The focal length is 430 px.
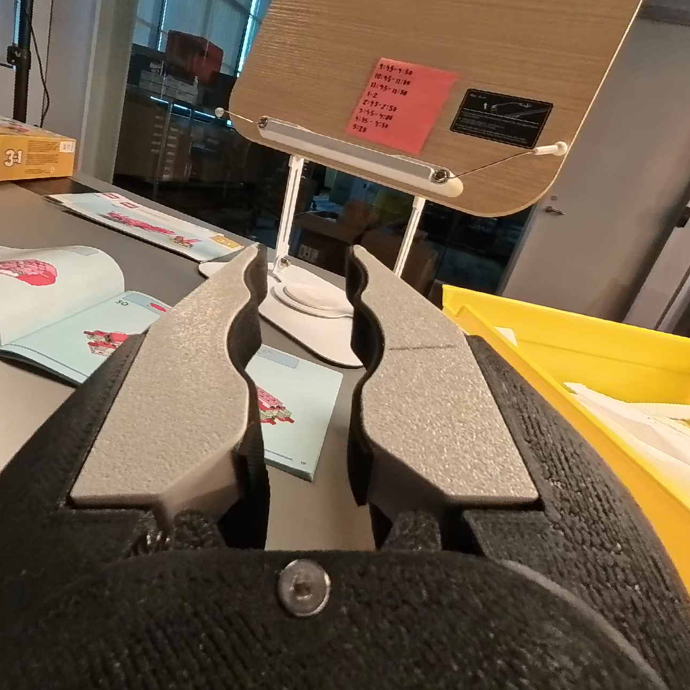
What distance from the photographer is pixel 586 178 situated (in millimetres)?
3455

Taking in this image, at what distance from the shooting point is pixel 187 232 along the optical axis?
1.780 ft

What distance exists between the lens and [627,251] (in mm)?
3563

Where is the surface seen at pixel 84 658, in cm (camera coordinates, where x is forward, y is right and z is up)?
(4.8, -2.7, -3.2)

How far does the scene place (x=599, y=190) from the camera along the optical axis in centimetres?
345.9

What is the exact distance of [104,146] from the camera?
124.93 inches

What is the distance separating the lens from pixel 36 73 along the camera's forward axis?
2.75 meters

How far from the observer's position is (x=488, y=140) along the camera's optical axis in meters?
0.35

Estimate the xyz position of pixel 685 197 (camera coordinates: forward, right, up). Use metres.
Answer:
(3.316, 2.498, 1.143)

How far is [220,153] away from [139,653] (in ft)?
15.34

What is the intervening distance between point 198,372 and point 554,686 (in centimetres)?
6.7

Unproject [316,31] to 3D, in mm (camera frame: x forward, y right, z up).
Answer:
(400, -30, 325)

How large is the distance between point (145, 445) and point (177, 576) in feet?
0.08

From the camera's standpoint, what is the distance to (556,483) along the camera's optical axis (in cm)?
7.2

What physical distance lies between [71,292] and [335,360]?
204 mm

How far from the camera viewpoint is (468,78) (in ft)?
1.16
